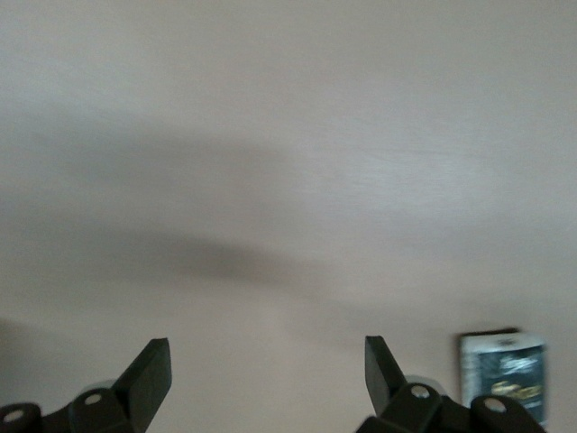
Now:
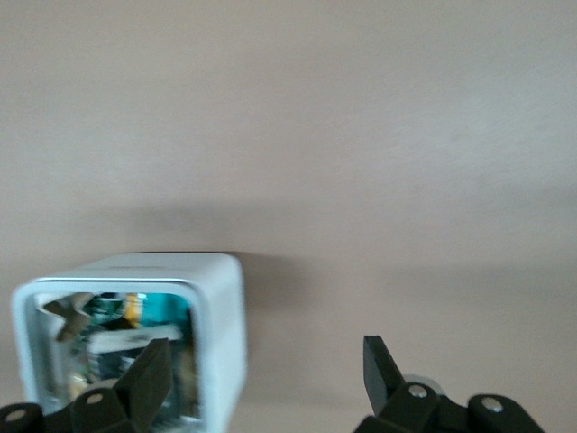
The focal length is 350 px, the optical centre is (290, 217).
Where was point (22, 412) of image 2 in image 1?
on the gripper
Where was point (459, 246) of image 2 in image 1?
[210, 362]
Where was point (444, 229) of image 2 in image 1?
[198, 338]
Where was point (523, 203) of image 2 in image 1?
[295, 332]
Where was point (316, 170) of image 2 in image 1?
[52, 221]
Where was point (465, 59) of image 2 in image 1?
[272, 141]
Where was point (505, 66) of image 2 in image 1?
[316, 166]
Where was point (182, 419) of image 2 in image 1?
out of view
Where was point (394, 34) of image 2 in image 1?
[193, 79]
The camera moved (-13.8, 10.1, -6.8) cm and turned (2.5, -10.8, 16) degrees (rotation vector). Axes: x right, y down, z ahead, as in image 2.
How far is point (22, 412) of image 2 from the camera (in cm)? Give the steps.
Match in image 1: it moves with the camera, so can't triangulate
Depth ≈ 9.7 cm
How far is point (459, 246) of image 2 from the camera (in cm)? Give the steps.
Match in image 1: (210, 362)
Lens distortion: small
Corrected for the turn = (210, 362) rotated by (-2.5, 10.8, -16) degrees = (321, 385)
Shift in y = 385 - 246 = 139 px
Pixels from centre = 385 - 217 = 168 px
Depth = (focal length × move down - pixels from centre × move ahead) / shift = (350 × 10.1 - 168 × (-6.8)) / 139 = (3535 - (-1142.4)) / 139 = 4677.4 / 139 = 33.7 cm
